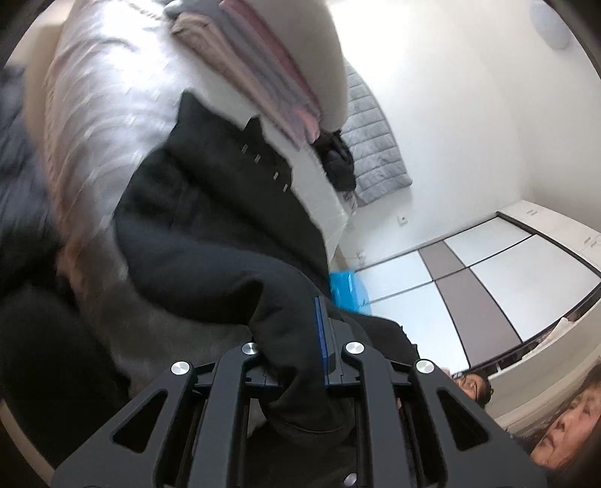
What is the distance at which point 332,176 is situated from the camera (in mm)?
1608

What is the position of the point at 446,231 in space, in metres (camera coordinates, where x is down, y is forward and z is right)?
(-0.156, 2.222, 1.657)

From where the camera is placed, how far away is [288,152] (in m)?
0.94

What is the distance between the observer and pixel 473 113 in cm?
168.3

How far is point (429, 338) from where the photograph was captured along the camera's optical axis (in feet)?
3.98

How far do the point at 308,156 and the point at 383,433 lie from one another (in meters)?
1.38

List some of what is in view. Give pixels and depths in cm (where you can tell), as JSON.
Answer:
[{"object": "pale quilted bed cover", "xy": [105, 94]}, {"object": "grey headboard", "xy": [375, 158], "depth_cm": 210.4}, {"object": "blue bag", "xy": [346, 289], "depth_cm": 105.2}, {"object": "wardrobe", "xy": [488, 285], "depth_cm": 127.5}, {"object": "large black garment", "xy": [210, 225]}]

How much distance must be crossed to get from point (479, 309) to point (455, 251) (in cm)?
90.7

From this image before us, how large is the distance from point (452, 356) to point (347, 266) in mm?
1739

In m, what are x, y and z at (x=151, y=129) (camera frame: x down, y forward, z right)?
(-0.183, 0.277, -0.233)

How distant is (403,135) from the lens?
203.9 centimetres

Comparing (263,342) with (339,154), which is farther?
(339,154)

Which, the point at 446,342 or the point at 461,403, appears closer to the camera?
the point at 461,403

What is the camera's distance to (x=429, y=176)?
6.870 feet

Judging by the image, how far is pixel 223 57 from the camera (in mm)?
547

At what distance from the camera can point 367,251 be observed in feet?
8.31

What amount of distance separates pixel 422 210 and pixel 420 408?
2561 millimetres

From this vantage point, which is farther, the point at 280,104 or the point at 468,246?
the point at 468,246
